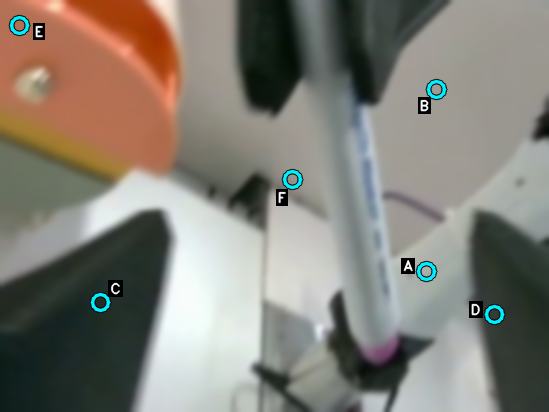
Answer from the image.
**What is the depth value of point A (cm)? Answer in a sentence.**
Point A sits 53.6 cm from the camera.

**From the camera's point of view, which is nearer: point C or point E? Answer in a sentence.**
Measured from the camera, the closer of point C and point E is point C.

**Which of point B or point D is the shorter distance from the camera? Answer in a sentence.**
For point B versus point D, closer to the camera is point D.

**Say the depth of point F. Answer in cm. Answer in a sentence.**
The distance between the camera and point F comes out to 88.9 cm.

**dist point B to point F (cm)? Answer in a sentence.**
Point B and point F sit about 22.8 cm from each other.

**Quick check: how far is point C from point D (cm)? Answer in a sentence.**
The vector from point C to point D has a length of 7.3 cm.

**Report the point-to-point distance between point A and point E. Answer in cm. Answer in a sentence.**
As the crow flies, point A to point E is 34.9 cm.

